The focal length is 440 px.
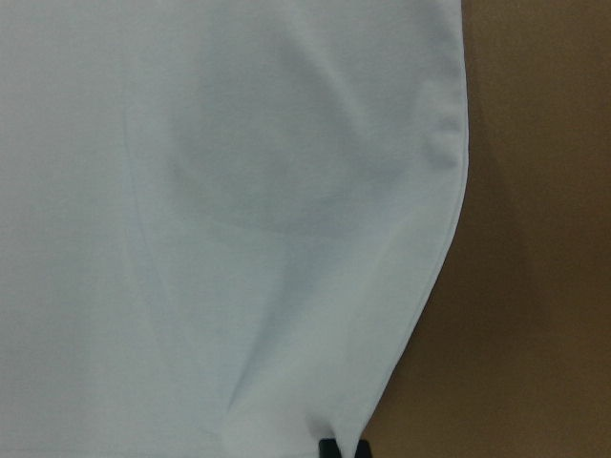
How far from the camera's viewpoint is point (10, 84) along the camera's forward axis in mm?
279

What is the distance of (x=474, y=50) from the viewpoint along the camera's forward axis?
22.5cm

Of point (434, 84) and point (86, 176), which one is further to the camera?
point (86, 176)

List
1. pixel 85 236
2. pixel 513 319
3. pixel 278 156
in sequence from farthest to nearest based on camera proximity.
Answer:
pixel 85 236 → pixel 278 156 → pixel 513 319

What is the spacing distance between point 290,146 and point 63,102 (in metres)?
0.147

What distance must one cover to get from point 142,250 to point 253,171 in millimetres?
80

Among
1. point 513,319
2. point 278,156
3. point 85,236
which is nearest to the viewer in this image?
point 513,319

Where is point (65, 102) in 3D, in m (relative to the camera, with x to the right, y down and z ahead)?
(-0.148, -0.077, 0.270)

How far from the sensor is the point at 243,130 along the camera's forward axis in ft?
0.810

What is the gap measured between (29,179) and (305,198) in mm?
176

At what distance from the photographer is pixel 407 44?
0.757 ft

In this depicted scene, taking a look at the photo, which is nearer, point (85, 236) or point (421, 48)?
point (421, 48)

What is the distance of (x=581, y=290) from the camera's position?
212 mm

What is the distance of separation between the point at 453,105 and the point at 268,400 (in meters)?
0.177

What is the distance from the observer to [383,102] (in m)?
0.233

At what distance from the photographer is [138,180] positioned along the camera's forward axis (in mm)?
258

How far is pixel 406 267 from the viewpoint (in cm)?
22.3

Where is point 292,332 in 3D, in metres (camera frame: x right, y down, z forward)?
(-0.007, 0.055, 0.229)

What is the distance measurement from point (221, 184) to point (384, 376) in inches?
5.24

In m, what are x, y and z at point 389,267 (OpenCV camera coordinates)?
(0.042, 0.020, 0.224)

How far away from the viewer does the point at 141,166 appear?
258 millimetres

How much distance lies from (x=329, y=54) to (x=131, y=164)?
130 mm

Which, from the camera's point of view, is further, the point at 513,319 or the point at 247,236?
the point at 247,236
